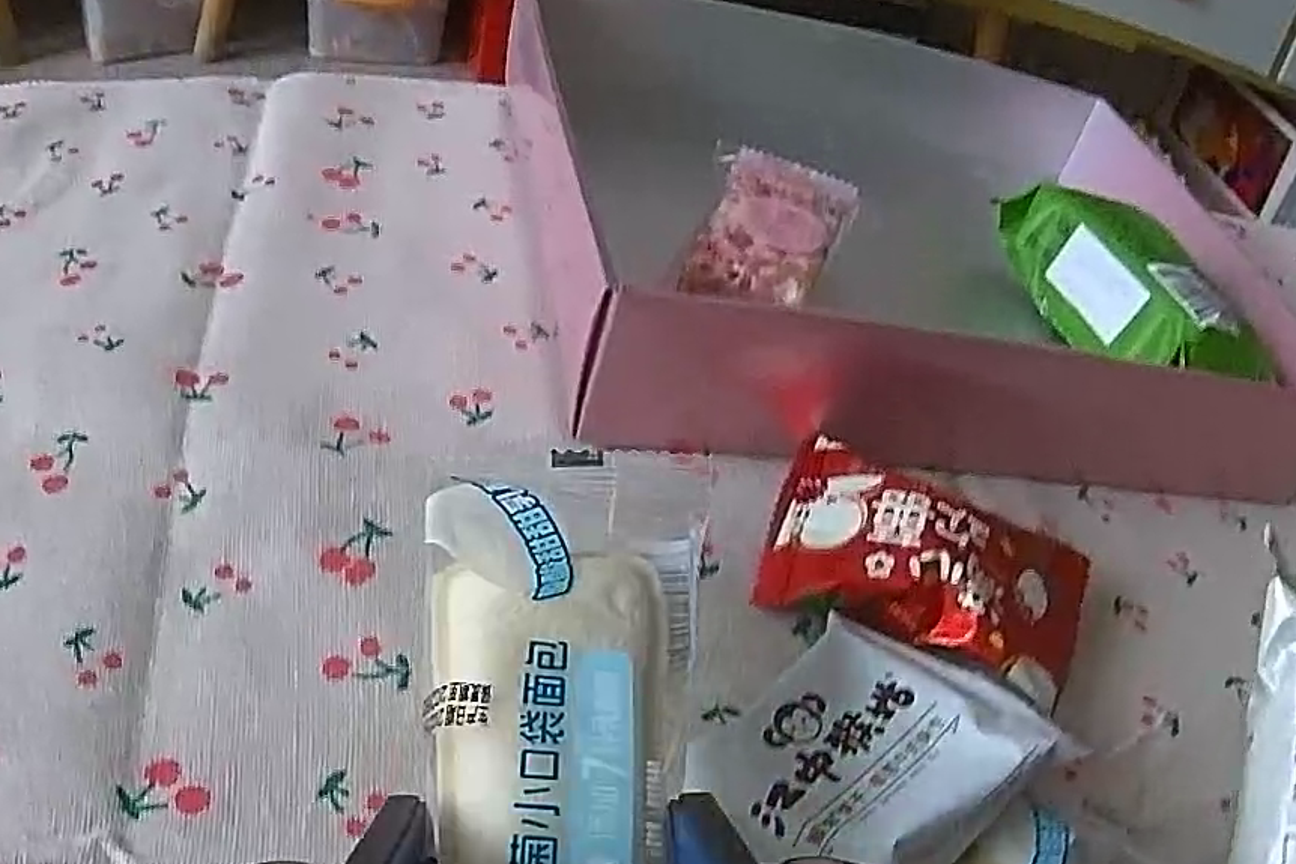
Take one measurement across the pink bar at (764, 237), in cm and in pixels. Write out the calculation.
Physical size ≈ 3.5 cm
Endpoints: (710, 214), (826, 263)
Apparent size = √((826 - 710)² + (263 - 214)²) = 126 px
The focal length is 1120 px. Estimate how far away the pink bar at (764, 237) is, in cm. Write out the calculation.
Depth = focal length · physical size / apparent size = 1120 · 3.5 / 126 = 31.1 cm
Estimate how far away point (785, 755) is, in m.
0.200
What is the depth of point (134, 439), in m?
0.250
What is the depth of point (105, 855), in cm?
18.3
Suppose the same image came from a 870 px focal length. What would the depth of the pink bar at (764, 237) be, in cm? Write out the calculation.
Depth = focal length · physical size / apparent size = 870 · 3.5 / 126 = 24.2 cm
